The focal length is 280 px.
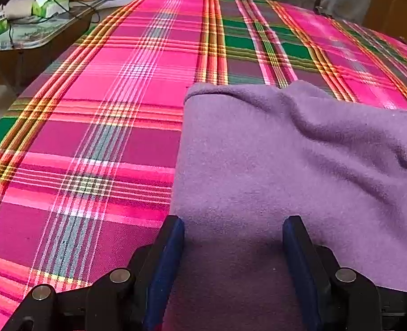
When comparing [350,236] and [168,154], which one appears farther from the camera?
[168,154]

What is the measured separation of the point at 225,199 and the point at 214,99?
0.072 m

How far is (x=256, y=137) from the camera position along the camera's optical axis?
6.16 inches

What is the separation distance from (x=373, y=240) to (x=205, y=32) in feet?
1.031

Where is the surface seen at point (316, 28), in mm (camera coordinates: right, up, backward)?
(198, 248, -427)

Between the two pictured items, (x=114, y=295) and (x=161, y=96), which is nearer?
(x=114, y=295)

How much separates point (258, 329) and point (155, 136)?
13.8 cm

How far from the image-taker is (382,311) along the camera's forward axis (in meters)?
0.059

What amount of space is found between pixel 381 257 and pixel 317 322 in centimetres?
8.0

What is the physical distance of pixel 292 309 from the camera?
0.326 feet

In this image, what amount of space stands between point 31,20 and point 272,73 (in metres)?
0.881

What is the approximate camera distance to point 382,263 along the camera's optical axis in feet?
0.370

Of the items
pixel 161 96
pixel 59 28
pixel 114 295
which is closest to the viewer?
pixel 114 295

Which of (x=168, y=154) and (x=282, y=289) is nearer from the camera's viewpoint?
(x=282, y=289)

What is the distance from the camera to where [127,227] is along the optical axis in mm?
140

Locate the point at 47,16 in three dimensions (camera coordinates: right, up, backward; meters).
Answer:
(-0.532, 0.473, -0.715)

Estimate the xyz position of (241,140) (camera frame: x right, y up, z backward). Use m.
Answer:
(0.022, 0.014, -0.154)

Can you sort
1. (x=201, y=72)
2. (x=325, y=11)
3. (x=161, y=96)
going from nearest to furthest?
(x=161, y=96) → (x=201, y=72) → (x=325, y=11)

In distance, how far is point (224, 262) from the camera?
11.4 cm

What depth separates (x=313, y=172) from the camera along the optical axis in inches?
5.80

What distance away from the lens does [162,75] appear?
0.811 ft

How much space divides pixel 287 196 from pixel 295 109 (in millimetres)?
67

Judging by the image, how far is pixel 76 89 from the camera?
0.222 metres
